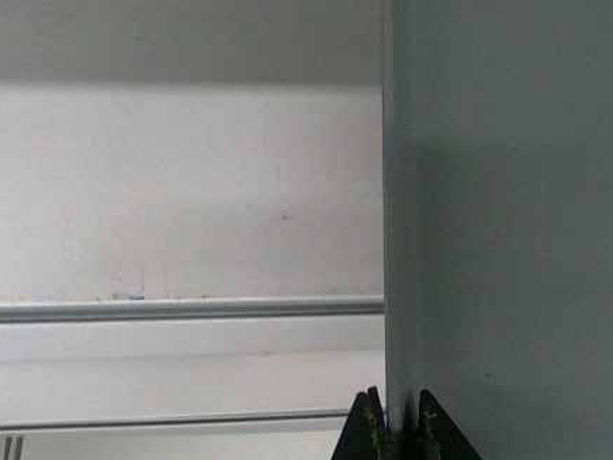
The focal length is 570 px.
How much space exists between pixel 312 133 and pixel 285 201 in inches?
1.78

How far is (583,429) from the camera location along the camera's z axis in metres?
0.102

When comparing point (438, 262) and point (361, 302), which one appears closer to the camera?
point (438, 262)

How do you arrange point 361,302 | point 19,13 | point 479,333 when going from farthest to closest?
point 19,13 → point 361,302 → point 479,333

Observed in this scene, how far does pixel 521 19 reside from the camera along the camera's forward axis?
0.137 meters

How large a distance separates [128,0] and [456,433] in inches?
13.96

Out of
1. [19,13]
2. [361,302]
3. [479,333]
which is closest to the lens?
[479,333]

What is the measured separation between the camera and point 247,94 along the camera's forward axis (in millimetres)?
328

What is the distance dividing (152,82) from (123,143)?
0.044 metres

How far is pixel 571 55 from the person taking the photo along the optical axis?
0.136m

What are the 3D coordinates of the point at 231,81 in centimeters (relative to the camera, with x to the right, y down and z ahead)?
(-4.2, -8.3, 33.3)

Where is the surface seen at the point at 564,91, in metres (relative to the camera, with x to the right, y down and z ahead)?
(0.059, -0.032, 0.131)

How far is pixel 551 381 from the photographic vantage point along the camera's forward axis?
105 mm

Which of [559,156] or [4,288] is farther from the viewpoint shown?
[4,288]

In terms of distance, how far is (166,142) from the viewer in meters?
0.311

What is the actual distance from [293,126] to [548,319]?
226 mm

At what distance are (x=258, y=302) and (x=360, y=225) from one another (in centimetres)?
6.4

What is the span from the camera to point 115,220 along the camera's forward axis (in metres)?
0.288

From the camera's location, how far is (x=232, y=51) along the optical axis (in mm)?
345

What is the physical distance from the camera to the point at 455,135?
125mm

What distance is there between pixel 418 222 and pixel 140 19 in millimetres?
295

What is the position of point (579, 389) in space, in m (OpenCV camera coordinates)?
(0.053, 0.031, 0.105)

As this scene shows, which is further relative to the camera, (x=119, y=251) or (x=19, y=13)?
(x=19, y=13)
